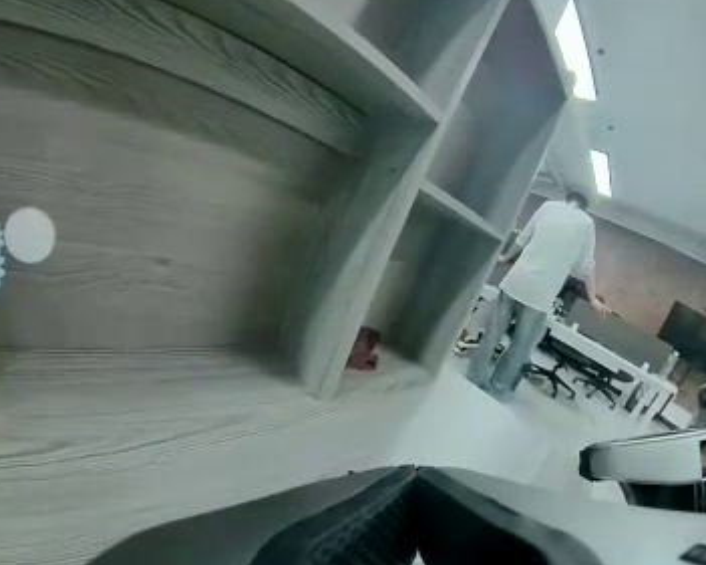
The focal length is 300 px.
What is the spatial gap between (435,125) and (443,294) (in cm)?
33.2

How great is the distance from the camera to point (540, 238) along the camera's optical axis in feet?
6.35

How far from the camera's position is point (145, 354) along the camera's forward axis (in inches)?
12.65

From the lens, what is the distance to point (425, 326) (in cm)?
56.4

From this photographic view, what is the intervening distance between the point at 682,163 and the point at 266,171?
13.900ft

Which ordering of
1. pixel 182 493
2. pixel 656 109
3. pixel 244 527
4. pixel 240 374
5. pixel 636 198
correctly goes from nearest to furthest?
pixel 244 527, pixel 182 493, pixel 240 374, pixel 656 109, pixel 636 198

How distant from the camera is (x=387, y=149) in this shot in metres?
0.33

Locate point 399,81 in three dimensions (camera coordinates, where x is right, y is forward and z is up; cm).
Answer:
(3.2, 23.0, 16.9)

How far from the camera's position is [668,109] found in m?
1.65

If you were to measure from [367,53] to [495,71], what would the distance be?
386 millimetres

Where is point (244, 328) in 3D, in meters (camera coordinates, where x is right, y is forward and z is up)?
(-0.148, 0.409, -0.061)

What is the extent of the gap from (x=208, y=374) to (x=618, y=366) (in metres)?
2.46

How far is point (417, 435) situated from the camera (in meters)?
0.34

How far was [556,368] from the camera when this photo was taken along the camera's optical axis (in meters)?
2.77

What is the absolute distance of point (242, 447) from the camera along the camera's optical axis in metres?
0.25

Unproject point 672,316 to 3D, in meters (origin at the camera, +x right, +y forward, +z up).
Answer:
(4.462, 2.812, -0.391)

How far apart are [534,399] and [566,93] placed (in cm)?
276.9

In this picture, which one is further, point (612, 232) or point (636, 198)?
point (612, 232)

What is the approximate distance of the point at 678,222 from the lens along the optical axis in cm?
303.3

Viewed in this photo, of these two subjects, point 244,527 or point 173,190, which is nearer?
point 244,527

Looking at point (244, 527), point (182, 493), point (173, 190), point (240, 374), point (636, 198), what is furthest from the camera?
point (636, 198)

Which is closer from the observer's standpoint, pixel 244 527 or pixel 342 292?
pixel 244 527

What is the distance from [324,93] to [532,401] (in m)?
2.90
